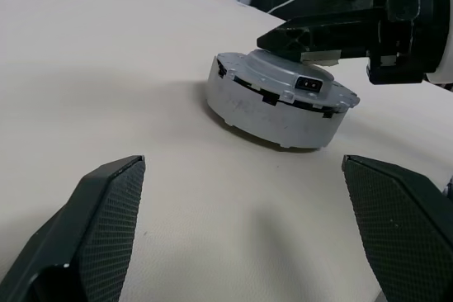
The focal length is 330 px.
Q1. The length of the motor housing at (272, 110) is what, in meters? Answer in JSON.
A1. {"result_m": 0.09}

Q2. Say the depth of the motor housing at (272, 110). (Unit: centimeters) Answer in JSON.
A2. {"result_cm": 19}

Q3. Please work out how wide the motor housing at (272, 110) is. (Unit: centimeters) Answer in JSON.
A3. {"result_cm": 5}

